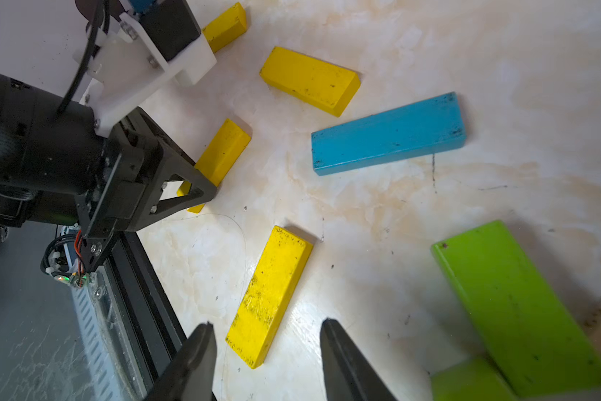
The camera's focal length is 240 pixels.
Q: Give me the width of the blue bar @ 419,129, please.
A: 3.2 cm
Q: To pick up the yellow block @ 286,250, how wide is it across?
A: 3.2 cm
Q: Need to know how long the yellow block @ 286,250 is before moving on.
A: 9.1 cm
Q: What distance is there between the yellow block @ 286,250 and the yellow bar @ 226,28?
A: 24.4 cm
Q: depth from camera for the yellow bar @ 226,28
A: 27.6 cm
